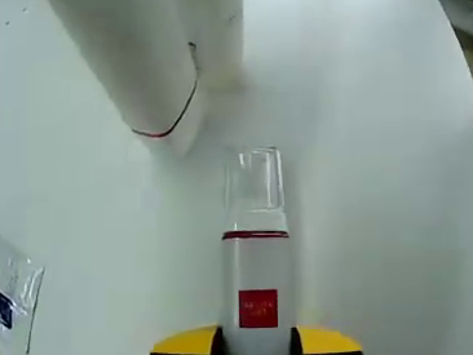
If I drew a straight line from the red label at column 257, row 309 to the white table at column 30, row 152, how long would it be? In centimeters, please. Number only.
19.0

